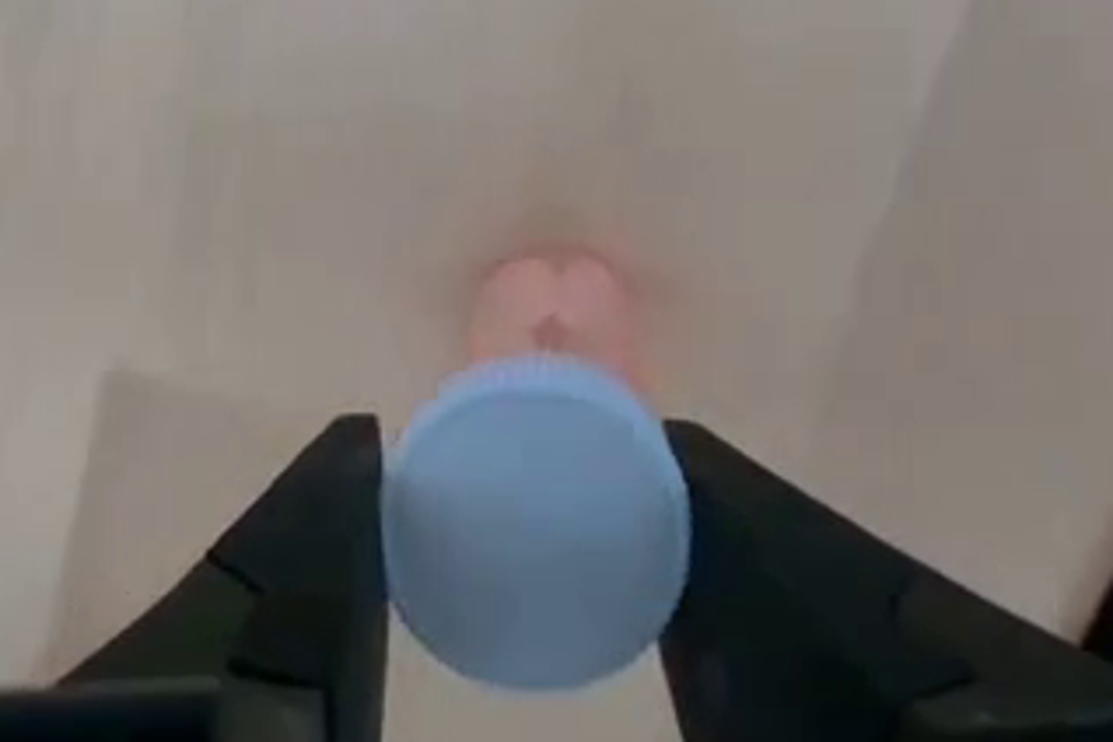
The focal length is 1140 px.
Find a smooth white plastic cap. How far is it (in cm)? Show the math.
Location: (530, 495)
Edges: (535, 355), (535, 687)
Apparent size = 687 − 355 = 332 px
True size ≈ 2.6 cm
Depth = focal length × true size / apparent size = 1140 × 2.6 / 332 = 8.9 cm
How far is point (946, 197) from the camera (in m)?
0.14
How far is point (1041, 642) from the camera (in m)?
0.07
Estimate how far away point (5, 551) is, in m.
0.17
